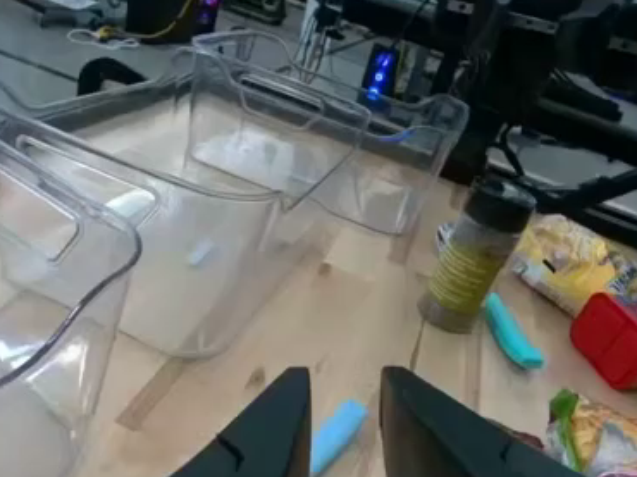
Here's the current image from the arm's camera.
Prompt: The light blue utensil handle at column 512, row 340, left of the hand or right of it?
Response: right

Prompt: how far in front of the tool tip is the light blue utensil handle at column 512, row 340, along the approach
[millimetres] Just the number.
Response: 262

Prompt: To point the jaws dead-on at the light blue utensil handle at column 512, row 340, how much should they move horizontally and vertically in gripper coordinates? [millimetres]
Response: right: 141, down: 112

